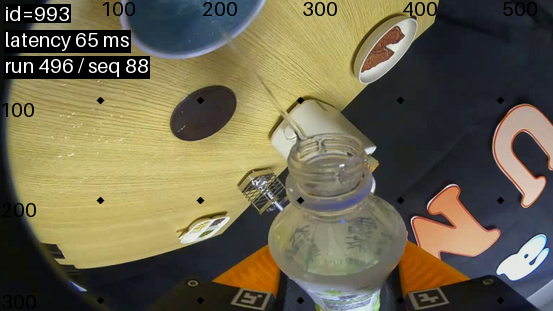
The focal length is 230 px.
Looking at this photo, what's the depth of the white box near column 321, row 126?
40.3 cm
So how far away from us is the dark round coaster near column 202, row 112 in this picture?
31.5 cm
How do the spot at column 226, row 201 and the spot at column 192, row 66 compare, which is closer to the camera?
the spot at column 192, row 66
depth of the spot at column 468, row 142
49.1 cm
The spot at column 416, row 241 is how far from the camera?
54.9 cm
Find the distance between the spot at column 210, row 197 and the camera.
64.8 cm
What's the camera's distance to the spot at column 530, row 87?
36.7 cm
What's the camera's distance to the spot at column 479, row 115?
47.2 cm
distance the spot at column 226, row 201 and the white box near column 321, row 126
50.3 cm
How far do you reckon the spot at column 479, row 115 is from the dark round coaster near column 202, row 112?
70.5 cm
